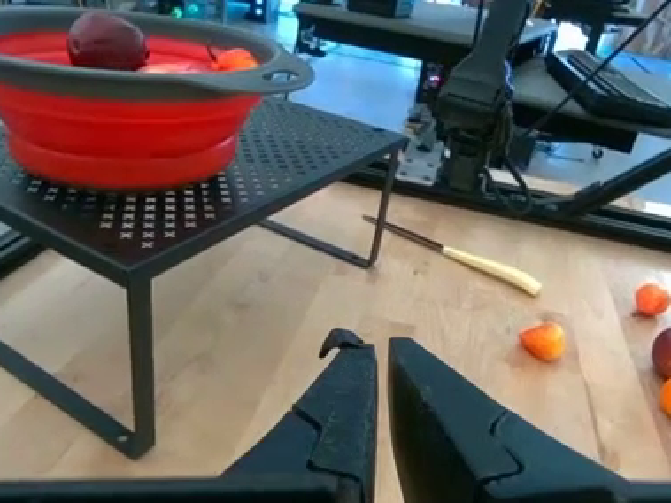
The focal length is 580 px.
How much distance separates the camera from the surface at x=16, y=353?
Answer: 40.0 cm.
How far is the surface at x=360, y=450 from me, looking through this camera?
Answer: Depth: 6.5 cm.
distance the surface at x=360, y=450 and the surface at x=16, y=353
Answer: Roughly 41.0 cm.
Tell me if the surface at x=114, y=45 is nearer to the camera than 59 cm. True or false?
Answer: true
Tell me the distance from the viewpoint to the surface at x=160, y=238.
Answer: It's 30.0 cm away.
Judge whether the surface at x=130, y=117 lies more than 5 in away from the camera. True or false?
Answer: true
